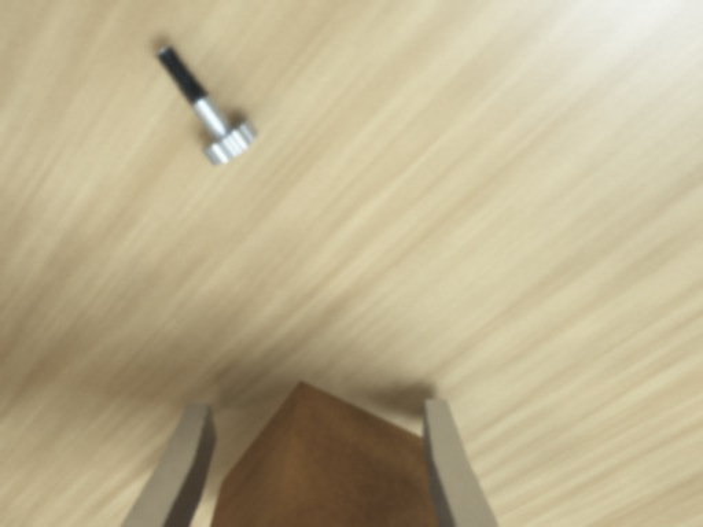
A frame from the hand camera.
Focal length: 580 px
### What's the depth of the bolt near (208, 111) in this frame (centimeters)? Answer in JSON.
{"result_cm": 9.3}

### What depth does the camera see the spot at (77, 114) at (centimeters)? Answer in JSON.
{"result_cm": 10.2}

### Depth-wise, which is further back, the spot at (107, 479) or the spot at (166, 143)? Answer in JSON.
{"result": "spot at (107, 479)"}

